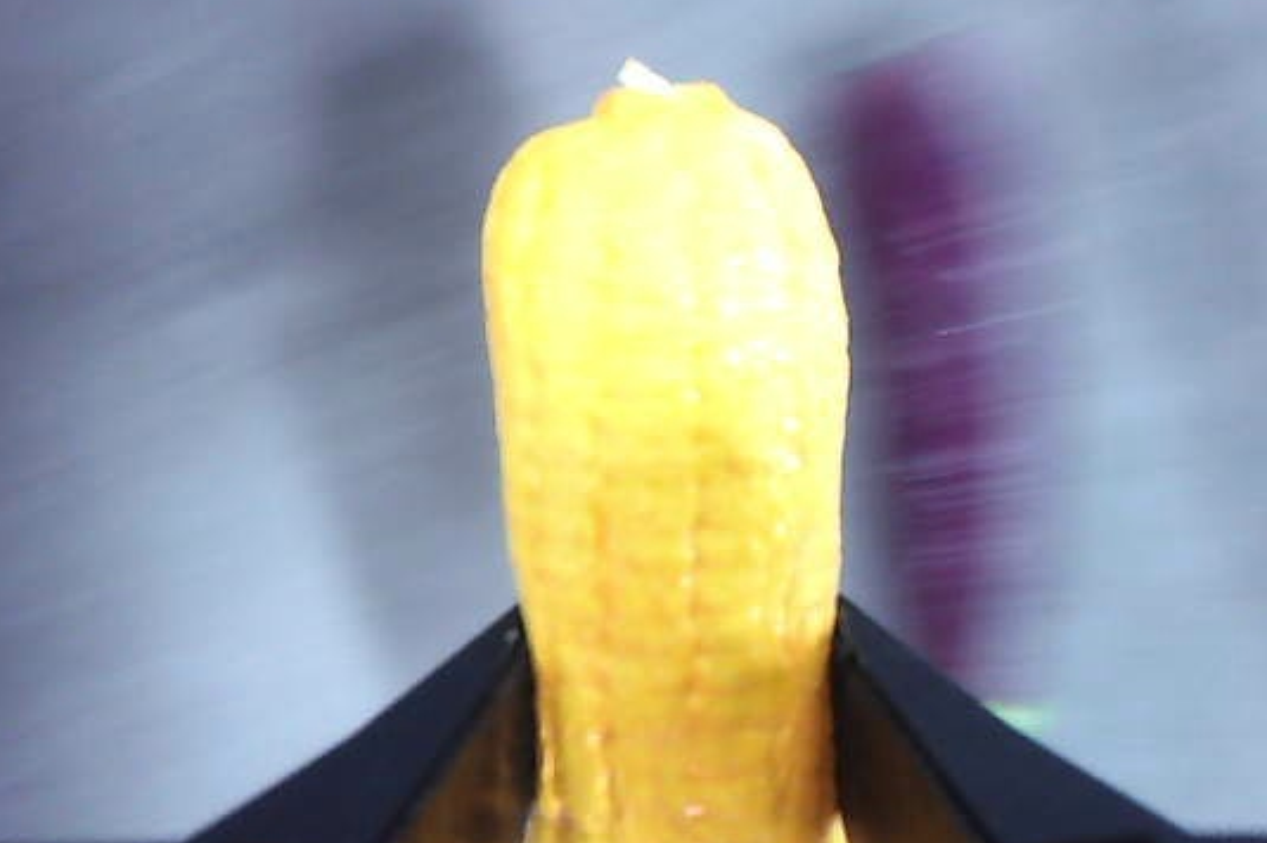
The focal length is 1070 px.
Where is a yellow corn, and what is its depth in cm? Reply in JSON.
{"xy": [666, 309], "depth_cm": 9.6}
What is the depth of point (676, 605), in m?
0.100
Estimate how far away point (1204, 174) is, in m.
0.297
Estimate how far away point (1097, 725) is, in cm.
28.4
